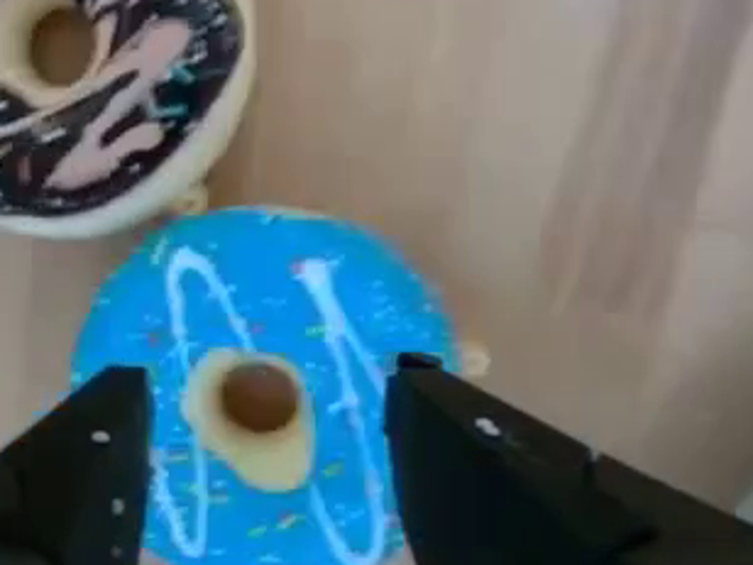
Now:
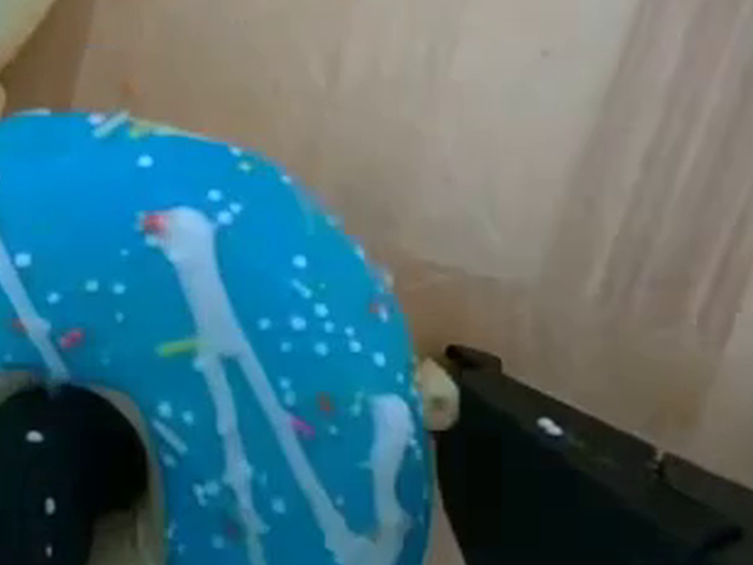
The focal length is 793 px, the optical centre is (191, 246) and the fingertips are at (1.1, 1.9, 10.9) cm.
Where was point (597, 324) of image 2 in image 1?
[575, 310]
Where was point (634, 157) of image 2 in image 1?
[590, 205]
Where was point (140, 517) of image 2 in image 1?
[295, 426]
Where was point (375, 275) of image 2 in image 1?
[423, 287]
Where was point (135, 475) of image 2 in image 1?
[291, 404]
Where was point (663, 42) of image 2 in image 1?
[605, 137]
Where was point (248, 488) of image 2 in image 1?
[356, 406]
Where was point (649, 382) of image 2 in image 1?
[611, 349]
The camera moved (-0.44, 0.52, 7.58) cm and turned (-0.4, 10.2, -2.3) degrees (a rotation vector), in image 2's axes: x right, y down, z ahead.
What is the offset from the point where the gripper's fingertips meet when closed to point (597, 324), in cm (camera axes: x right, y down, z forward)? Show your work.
In image 1: (575, 310)
Lens distortion: small
Without the rotation = (575, 310) rotated by (0.4, -10.2, 2.3) degrees = (410, 312)
Parallax in x = 410 − 597 = -187 px
Pixels from centre = 410 − 191 = 219 px
Depth = (focal length × move right − pixels from centre × move ahead) ÷ parallax = (793 × (-0.44) − 219 × 7.58) ÷ (-187) = (-348.92 − 1660.02) ÷ (-187) = -2008.94 ÷ (-187) = 10.7 cm
Right of the camera = (x − centre x) × depth ÷ focal length = (597 − 191) × 10.7 ÷ 793 = 5.5 cm
Down from the camera = (y − centre y) × depth ÷ focal length = (324 − 246) × 10.7 ÷ 793 = 1.1 cm
Offset = (right, down, depth) − fingertips = (5.5, 1.1, 10.7) − (1.1, 1.9, 10.9) = (4.4, -0.8, -0.2) cm
If I closed now, would that point be between the fingertips? maybe
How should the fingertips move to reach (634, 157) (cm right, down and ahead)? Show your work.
In image 1: (590, 205)
Lens distortion: small
Without the rotation = (590, 205) rotated by (0.4, -10.2, 2.3) degrees = (427, 215)
Parallax in x = 427 − 634 = -207 px
Pixels from centre = 427 − 191 = 236 px
Depth = (focal length × move right − pixels from centre × move ahead) ÷ parallax = (793 × (-0.44) − 236 × 7.58) ÷ (-207) = (-348.92 − 1788.88) ÷ (-207) = -2137.8 ÷ (-207) = 10.3 cm
Right of the camera = (x − centre x) × depth ÷ focal length = (634 − 191) × 10.3 ÷ 793 = 5.8 cm
Down from the camera = (y − centre y) × depth ÷ focal length = (157 − 246) × 10.3 ÷ 793 = -1.2 cm
Offset = (right, down, depth) − fingertips = (5.8, -1.2, 10.3) − (1.1, 1.9, 10.9) = (4.7, -3.1, -0.6) cm
If I closed now, would that point be between the fingertips? no
